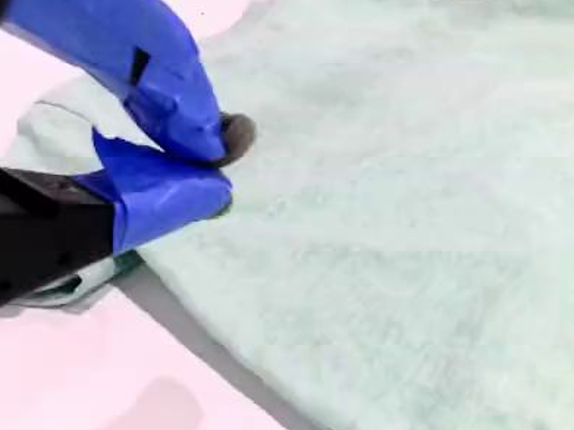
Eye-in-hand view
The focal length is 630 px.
What's the camera depth reading for point x=287, y=358 (millimeters)? Just the number.

126

Measured from the camera, is point x=517, y=112 farther than point x=84, y=416?

Yep.

How much more distant than point x=184, y=417 is point x=439, y=259 (millimeters)? Just the number.

22

How far is point x=568, y=330 to point x=445, y=281 (millimeters)? Just the number.

26

In three-dimensional space, how far apart are point x=439, y=259 and point x=287, y=358 (millimeters)? Just the number.

46

